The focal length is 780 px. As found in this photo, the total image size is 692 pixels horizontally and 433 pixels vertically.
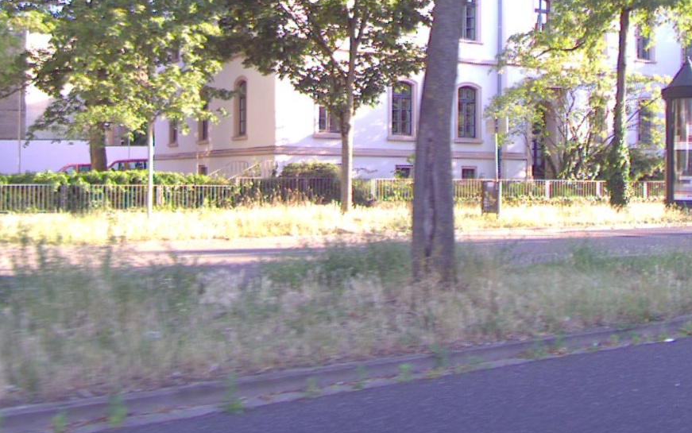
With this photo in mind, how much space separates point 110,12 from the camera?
52.2 ft

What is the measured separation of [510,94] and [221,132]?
12.9 metres

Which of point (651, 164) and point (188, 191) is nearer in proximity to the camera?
point (188, 191)

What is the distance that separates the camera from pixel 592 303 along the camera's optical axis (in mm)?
7028

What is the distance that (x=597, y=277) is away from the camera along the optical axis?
8.33 m

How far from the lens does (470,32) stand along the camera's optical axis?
3459cm

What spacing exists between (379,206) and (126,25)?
360 inches

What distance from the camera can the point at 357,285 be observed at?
713 centimetres

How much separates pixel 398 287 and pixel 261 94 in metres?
24.4

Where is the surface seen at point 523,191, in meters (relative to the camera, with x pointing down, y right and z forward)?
(-0.97, 6.67, 30.14)

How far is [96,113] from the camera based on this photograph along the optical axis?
25993 millimetres

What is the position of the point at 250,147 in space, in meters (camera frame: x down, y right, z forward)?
(-2.67, -3.83, 31.10)

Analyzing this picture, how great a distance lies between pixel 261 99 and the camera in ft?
99.6

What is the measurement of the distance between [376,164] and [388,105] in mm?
5625

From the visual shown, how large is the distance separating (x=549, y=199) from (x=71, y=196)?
15027 millimetres

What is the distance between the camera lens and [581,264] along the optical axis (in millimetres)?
9206

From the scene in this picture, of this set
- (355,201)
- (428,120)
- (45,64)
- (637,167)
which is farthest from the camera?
(637,167)

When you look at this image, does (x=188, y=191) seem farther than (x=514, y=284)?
Yes

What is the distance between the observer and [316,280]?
25.0 feet

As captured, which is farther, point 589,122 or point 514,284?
point 589,122

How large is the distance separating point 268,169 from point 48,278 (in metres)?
20.4

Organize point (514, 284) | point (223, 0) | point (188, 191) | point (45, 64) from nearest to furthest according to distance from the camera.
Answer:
1. point (514, 284)
2. point (223, 0)
3. point (188, 191)
4. point (45, 64)

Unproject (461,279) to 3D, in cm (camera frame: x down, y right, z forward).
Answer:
(53, 102, 717)
